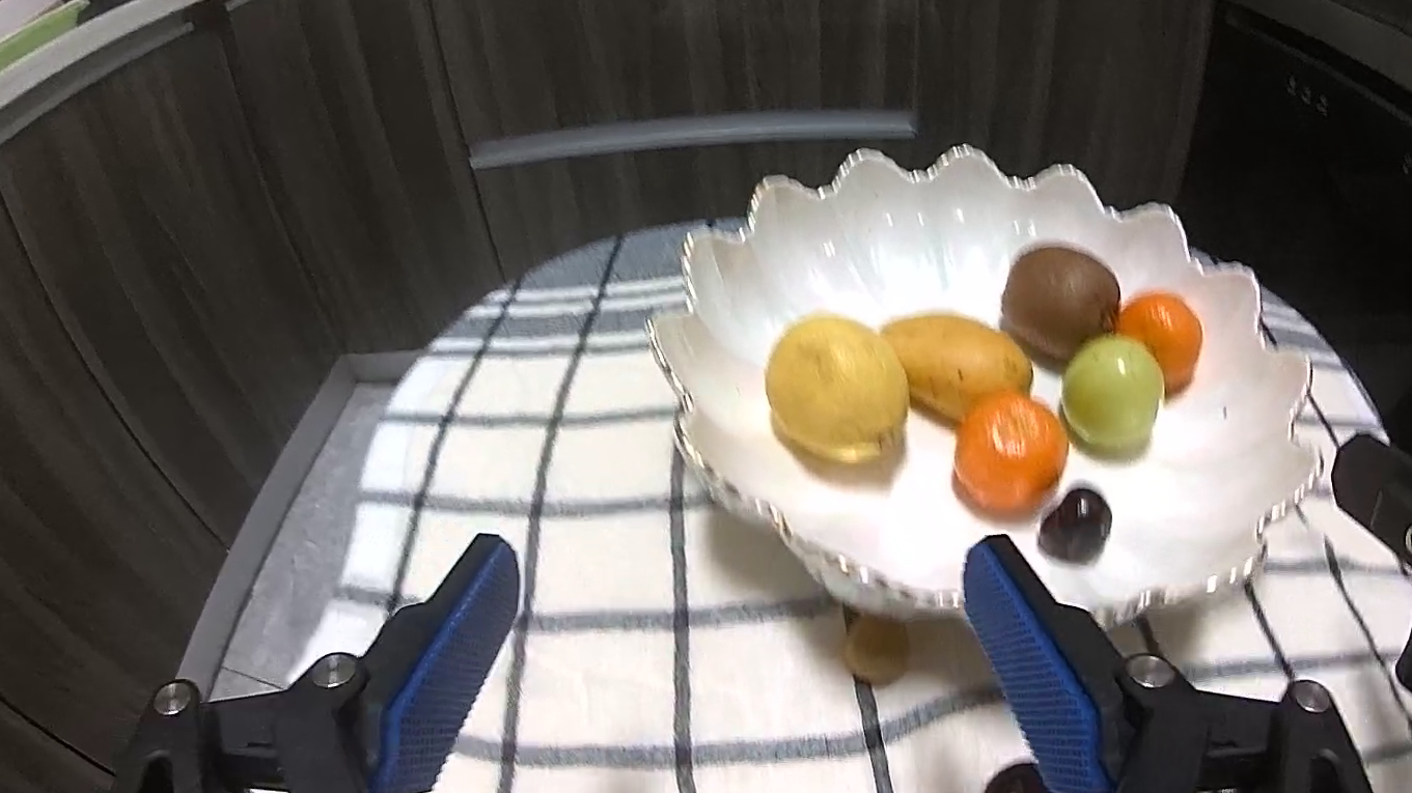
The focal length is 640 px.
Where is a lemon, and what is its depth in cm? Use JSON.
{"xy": [837, 388], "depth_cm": 23.4}
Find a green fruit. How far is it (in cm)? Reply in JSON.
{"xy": [1113, 383], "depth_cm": 23.5}
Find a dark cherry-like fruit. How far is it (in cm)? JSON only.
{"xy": [1073, 533], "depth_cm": 20.7}
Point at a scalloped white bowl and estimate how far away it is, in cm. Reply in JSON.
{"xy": [889, 243], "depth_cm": 34.8}
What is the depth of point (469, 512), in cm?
26.5
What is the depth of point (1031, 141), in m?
0.754
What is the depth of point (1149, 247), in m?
0.293
